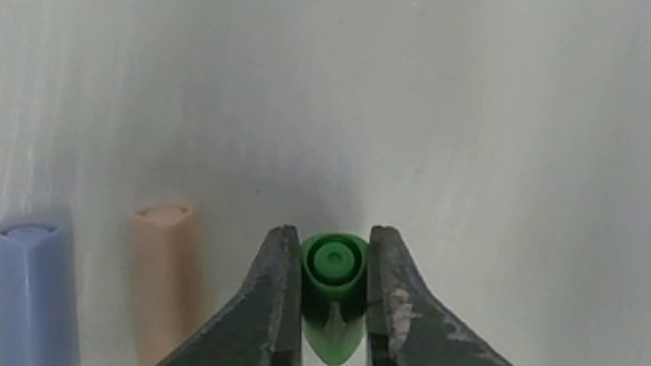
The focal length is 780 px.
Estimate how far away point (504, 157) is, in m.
0.168
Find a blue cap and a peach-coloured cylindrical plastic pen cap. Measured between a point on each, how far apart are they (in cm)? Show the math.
Blue cap: at (32, 265), depth ≈ 12.8 cm
Peach-coloured cylindrical plastic pen cap: at (162, 231), depth ≈ 13.7 cm
Difference across the image ≈ 2.0 cm
Depth difference = 13.7 - 12.8 = 0.9 cm
Total distance = √(difference across the image² + depth difference²) = √(2.0² + 0.9²) = 2.2 cm
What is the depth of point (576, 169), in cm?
17.6
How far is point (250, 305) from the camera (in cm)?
10.3
